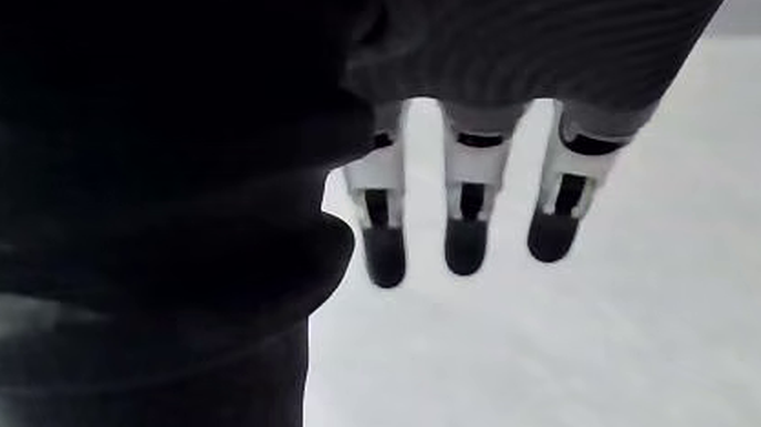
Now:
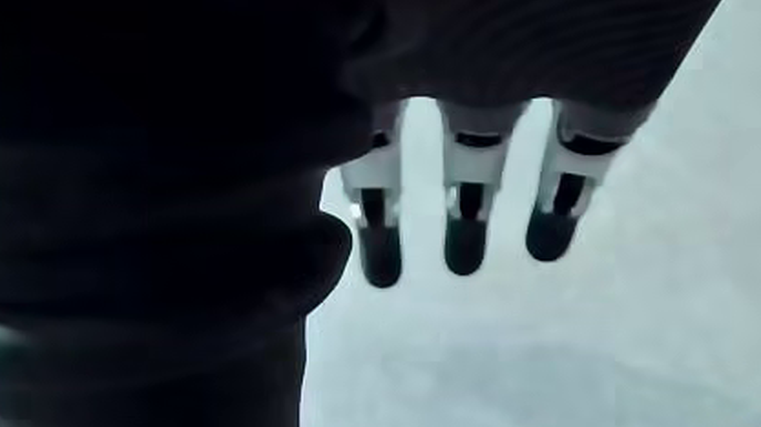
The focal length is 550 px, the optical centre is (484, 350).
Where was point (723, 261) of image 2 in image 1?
out of view
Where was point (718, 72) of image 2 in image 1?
[649, 328]
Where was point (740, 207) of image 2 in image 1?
out of view
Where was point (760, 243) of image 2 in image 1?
out of view
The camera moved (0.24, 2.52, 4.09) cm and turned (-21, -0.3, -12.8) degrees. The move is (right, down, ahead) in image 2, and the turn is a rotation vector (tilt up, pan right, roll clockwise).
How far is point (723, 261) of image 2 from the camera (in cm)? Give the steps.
In image 1: out of view, so can't triangulate
Depth by eye: about 22.6 cm
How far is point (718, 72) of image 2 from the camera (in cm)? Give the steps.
In image 1: (649, 328)
Lens distortion: small
Without the rotation = (649, 328) rotated by (21, 0.3, 12.8) degrees = (689, 157)
Shift in y = 157 - 72 = 85 px
Pixels from centre = 157 - 350 = -193 px
Depth = (focal length * move down - pixels from centre * move ahead) / shift = (550 * 2.52 - (-193) * 4.09) / 85 = (1386 - (-789.37)) / 85 = 2175.37 / 85 = 25.6 cm
